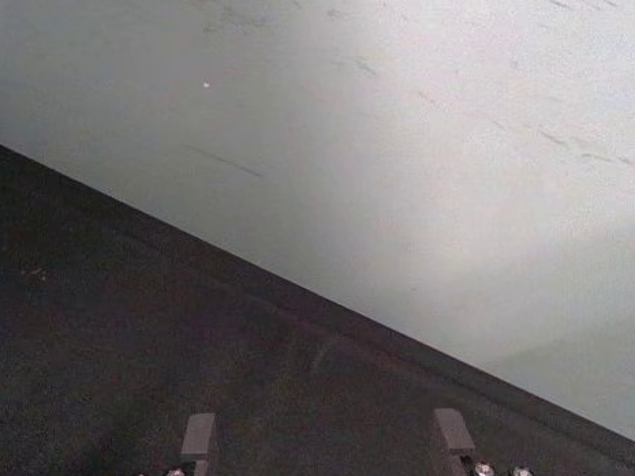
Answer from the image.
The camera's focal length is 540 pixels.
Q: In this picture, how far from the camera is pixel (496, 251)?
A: 68.3 cm
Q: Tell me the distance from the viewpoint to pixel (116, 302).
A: 33.9 cm
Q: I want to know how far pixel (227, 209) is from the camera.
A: 76.1 cm
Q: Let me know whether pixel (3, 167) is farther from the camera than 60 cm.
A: No
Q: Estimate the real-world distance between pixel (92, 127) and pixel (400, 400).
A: 63.1 cm
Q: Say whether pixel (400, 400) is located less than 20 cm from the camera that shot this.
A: No
